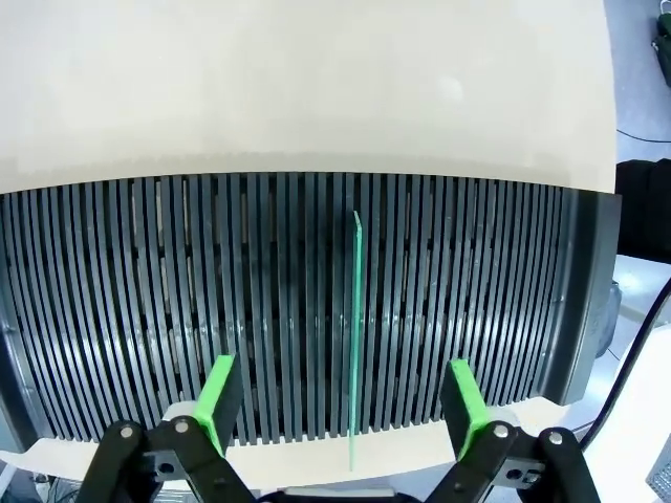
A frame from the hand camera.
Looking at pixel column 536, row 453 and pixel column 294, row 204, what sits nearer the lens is pixel column 536, row 453.
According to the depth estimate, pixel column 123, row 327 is 20 cm from the camera.
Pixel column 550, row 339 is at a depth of 27 cm.
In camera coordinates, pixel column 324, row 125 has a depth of 22 cm.
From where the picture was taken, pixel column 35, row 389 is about 19 cm away.
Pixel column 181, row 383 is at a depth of 22 cm.
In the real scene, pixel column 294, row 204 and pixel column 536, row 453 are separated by 17 cm, point to point.
